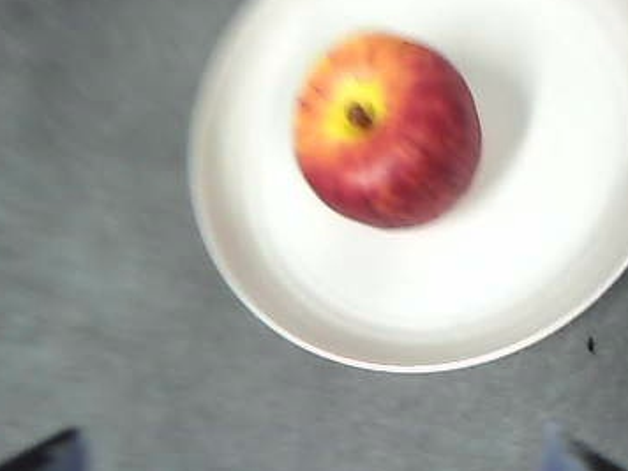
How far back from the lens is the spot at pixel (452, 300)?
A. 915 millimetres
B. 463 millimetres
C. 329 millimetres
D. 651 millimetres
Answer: C. 329 millimetres
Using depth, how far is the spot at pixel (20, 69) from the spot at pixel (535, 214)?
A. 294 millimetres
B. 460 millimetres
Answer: A. 294 millimetres
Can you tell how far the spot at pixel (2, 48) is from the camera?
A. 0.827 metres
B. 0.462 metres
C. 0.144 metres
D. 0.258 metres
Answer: B. 0.462 metres
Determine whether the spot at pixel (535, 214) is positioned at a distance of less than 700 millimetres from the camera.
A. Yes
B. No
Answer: A. Yes
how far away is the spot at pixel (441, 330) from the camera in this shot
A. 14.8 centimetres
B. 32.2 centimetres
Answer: B. 32.2 centimetres
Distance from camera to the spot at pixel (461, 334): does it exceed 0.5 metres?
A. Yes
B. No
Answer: B. No
